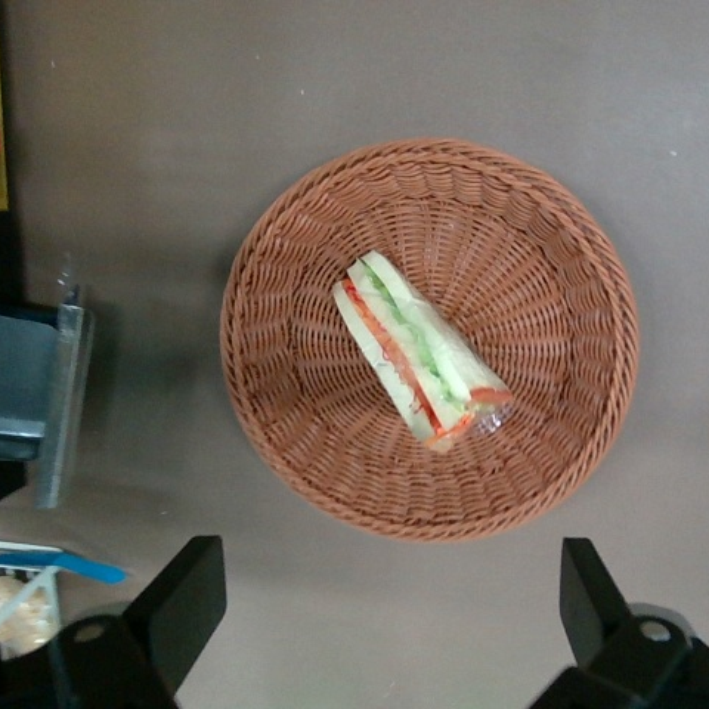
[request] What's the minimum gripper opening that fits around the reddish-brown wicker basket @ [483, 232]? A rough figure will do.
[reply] Approximately 0.29 metres
